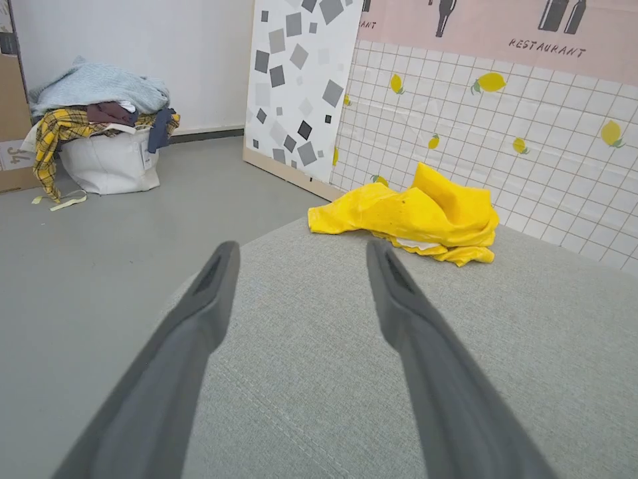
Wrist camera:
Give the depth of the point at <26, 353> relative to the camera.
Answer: Approx. 24.2 inches.
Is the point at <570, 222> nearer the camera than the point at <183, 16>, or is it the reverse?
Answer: The point at <570, 222>.
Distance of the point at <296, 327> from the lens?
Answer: Approx. 12.0 inches.
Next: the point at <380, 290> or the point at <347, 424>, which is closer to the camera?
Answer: The point at <380, 290>.
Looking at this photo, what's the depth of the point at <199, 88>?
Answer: Approx. 66.0 inches.
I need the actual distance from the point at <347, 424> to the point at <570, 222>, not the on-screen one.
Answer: Approx. 38.4 inches.
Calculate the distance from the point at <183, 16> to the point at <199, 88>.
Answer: Approx. 13.3 inches.
